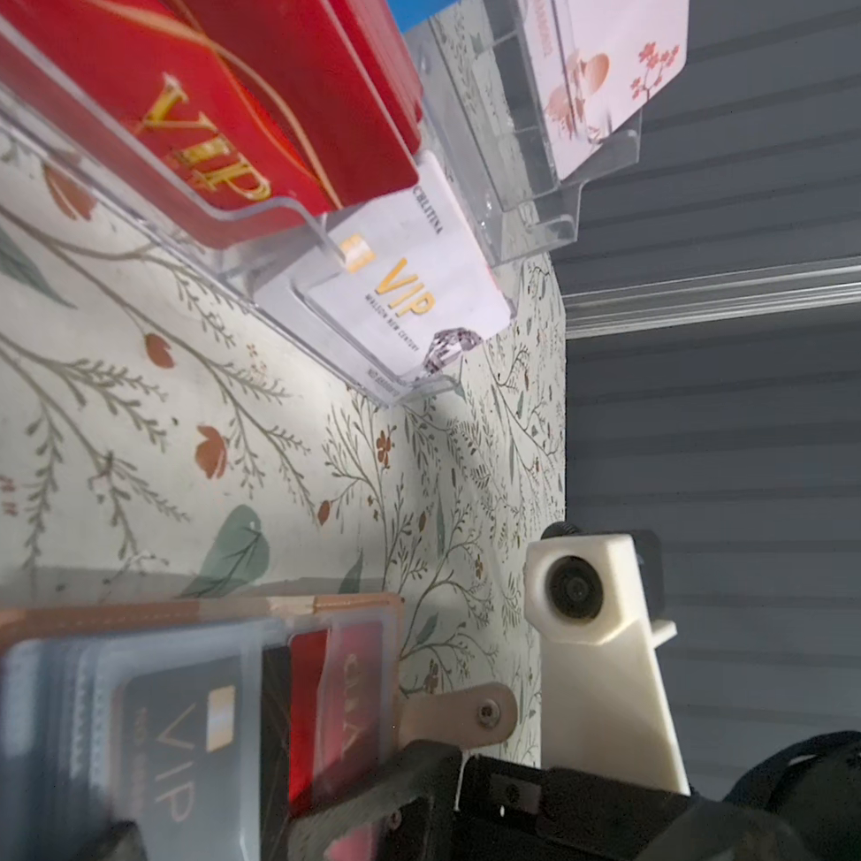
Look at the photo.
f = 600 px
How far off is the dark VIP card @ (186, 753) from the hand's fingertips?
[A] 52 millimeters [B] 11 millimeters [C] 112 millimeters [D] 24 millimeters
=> [A] 52 millimeters
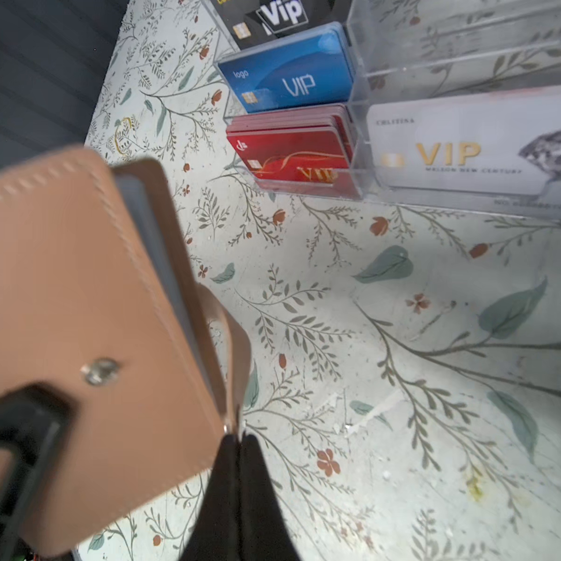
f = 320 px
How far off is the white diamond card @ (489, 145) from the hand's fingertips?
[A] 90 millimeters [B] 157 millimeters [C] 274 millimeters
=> [B] 157 millimeters
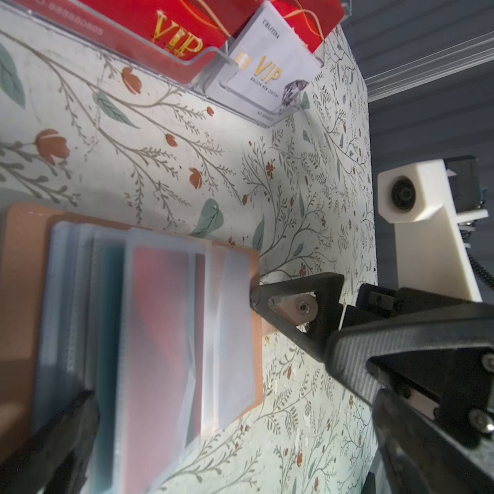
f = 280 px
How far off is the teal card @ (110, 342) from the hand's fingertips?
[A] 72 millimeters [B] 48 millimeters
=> [B] 48 millimeters
